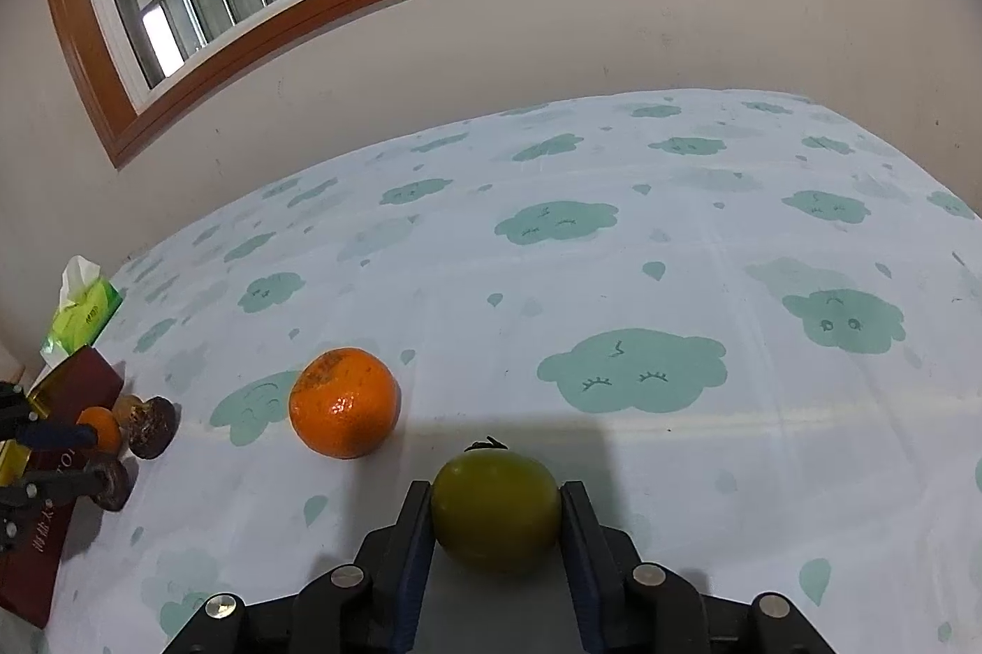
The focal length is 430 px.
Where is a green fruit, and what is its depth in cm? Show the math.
Position in the image: (496, 502)
Edge pixels: (431, 504), (560, 516)
Size in the image = sqrt((560 - 431)^2 + (516 - 504)^2) = 130 px
Physical size ≈ 3.3 cm
Depth = focal length * physical size / size in the image = 430 * 3.3 / 130 = 10.9 cm
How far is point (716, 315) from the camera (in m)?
0.162
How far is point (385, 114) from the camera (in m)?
0.628
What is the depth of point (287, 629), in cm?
6.6
